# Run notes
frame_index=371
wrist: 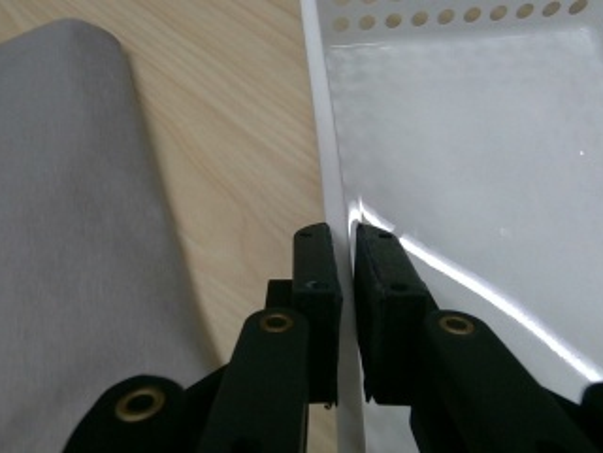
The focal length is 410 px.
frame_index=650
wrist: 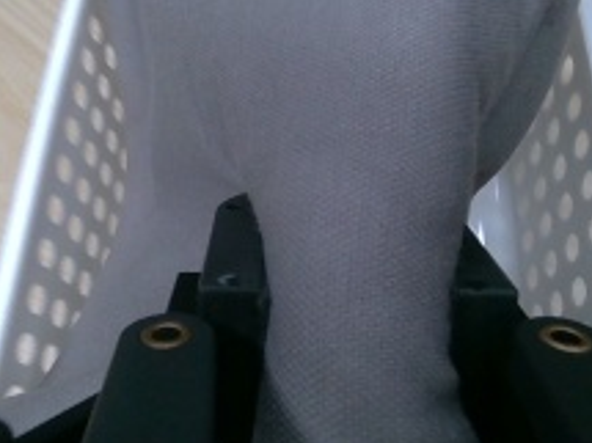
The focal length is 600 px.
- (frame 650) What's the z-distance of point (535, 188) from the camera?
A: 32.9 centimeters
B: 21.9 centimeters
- B
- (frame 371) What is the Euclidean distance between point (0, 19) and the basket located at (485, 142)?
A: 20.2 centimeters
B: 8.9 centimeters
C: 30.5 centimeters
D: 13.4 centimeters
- C
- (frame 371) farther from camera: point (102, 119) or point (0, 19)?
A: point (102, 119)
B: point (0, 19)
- B
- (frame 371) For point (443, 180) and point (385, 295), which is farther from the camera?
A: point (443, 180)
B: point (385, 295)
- A
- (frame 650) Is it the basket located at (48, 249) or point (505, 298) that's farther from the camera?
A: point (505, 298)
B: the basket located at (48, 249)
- B
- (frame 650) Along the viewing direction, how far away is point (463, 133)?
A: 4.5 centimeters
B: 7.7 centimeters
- B
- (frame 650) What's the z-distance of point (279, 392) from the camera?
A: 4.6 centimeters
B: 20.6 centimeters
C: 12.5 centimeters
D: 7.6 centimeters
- D
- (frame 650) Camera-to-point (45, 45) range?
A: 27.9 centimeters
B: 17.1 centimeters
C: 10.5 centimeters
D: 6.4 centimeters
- A
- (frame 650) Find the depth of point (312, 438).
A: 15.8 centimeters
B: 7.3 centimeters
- B
